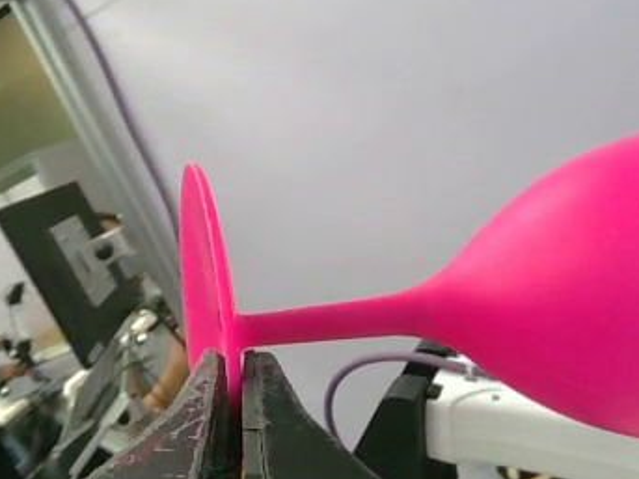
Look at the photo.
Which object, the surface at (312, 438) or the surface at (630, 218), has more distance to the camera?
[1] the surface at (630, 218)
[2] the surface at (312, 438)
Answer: 1
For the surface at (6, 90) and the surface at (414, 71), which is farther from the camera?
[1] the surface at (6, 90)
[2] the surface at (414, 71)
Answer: 1
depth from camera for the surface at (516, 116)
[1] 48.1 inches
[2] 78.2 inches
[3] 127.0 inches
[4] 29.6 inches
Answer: 4
